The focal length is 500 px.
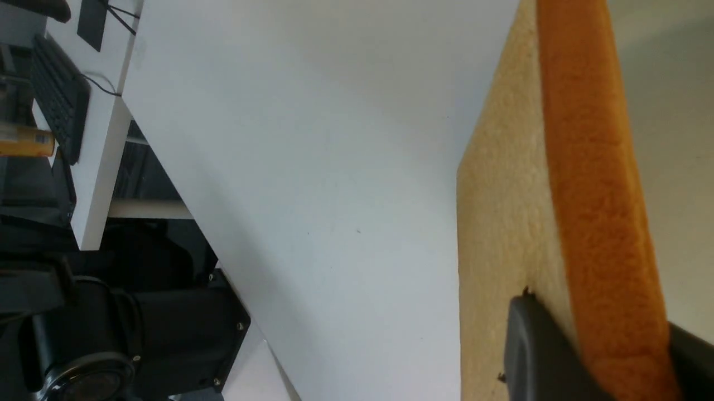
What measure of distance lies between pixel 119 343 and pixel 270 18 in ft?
0.990

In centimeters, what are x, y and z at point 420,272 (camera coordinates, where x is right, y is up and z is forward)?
(3.1, -3.7, 29.9)

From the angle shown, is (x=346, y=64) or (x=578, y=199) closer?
(x=578, y=199)

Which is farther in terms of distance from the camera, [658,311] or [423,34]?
[423,34]

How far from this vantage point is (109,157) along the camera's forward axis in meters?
0.789

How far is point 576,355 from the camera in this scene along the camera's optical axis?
0.284ft

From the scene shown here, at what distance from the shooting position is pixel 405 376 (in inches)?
11.92

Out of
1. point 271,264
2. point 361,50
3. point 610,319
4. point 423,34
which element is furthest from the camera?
point 271,264

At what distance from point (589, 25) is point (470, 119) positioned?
17.5cm

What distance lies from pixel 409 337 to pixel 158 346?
0.740 feet

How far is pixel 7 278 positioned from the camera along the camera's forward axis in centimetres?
21.8

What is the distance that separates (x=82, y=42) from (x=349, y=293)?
796 millimetres

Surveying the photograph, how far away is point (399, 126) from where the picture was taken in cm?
32.2

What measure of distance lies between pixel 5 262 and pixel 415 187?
20.9cm

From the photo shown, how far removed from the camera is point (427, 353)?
0.953 ft

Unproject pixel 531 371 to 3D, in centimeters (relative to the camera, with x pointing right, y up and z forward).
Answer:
(2.6, -2.6, 8.1)

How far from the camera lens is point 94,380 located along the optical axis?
1.206 feet

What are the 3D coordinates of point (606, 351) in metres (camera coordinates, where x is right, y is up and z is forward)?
(0.039, -0.023, 0.083)

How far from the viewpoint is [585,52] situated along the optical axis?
102 millimetres

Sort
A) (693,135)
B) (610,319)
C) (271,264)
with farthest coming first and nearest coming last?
1. (271,264)
2. (693,135)
3. (610,319)

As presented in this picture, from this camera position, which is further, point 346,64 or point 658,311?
point 346,64

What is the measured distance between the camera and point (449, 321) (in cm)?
28.0

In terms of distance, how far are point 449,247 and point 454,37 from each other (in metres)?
0.121
